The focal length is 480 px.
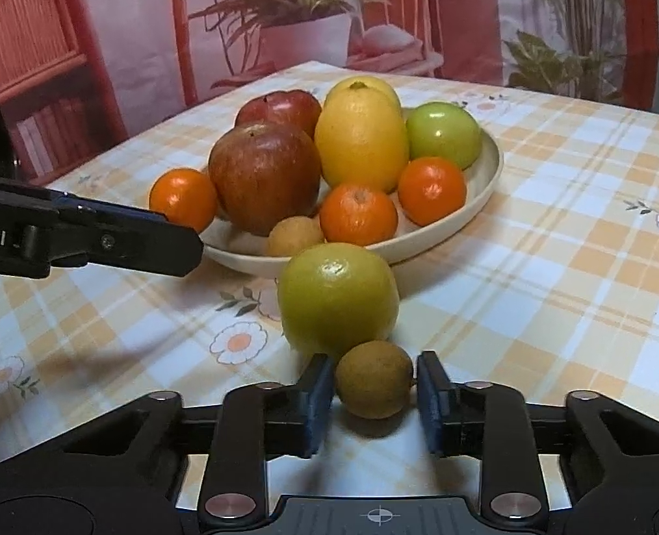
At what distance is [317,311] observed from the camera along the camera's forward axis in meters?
0.171

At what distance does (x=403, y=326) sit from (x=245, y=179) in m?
0.106

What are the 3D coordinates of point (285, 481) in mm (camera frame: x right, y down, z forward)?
(-16, 73, 154)

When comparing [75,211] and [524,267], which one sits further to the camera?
[524,267]

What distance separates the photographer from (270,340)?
21.3 centimetres

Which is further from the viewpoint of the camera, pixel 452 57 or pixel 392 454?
pixel 452 57

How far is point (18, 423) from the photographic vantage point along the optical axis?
196mm

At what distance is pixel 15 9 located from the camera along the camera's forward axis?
55.4 cm

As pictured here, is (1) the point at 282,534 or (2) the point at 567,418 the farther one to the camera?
(2) the point at 567,418

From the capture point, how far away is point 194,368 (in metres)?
0.208

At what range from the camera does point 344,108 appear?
0.835 feet

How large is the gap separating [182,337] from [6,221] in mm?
131

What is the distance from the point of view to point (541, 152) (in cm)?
30.8

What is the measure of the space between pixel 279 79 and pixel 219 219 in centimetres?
38.7

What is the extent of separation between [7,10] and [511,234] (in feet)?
2.547

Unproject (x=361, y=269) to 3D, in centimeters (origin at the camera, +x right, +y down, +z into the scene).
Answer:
(1.1, 0.1, 17.4)

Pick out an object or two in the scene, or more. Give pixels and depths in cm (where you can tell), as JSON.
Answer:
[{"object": "green apple", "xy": [443, 134], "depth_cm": 27.1}, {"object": "yellow-green citrus", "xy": [337, 299], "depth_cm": 17.0}, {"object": "small brown fruit", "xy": [375, 379], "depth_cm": 14.2}, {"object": "beige plate", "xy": [486, 179]}, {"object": "lemon", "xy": [361, 136], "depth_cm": 25.1}]

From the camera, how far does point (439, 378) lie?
0.120 meters
